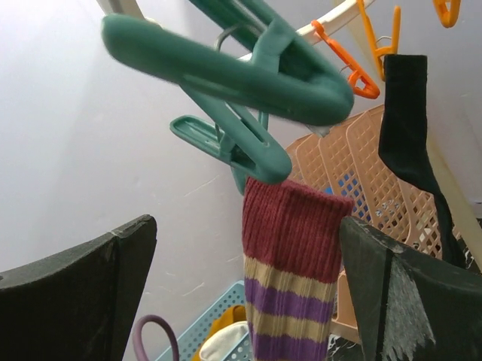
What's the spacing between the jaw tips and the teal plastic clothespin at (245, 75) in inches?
3.0
